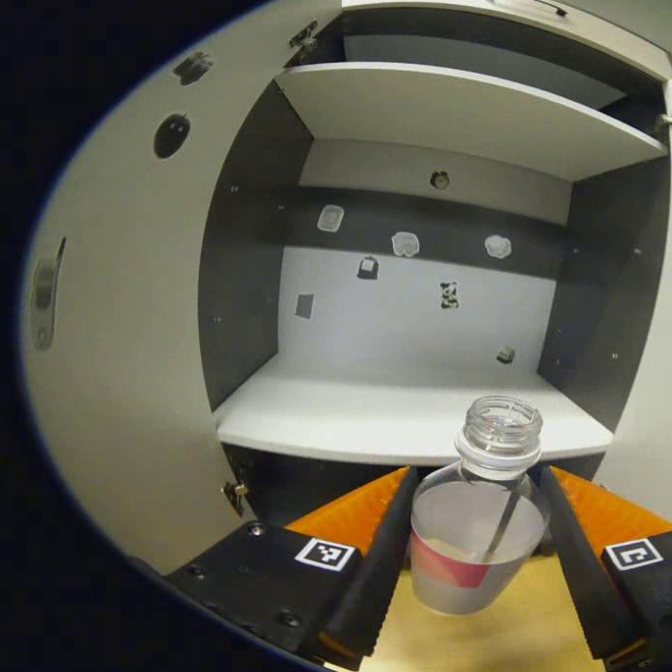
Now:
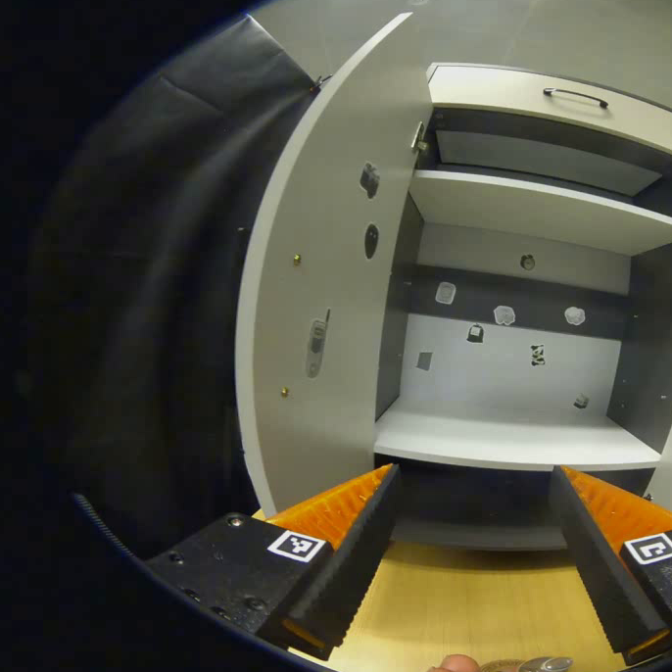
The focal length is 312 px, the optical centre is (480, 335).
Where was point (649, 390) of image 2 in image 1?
[595, 345]
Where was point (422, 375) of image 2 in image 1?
[302, 325]
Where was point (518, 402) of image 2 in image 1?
[425, 356]
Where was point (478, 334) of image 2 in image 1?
[371, 269]
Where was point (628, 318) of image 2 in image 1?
[566, 253]
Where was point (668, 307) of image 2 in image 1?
[624, 240]
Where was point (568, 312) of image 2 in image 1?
[489, 242]
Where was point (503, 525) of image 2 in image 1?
hidden
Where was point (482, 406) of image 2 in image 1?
[380, 362]
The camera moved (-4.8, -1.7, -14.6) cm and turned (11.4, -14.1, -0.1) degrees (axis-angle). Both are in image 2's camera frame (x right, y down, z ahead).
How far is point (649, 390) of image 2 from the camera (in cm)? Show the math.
In image 1: (595, 345)
Lens distortion: too large to triangulate
Depth by eye: about 51.5 cm
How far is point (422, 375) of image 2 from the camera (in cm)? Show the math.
In image 1: (302, 325)
Lens distortion: too large to triangulate
Depth by eye: about 68.5 cm
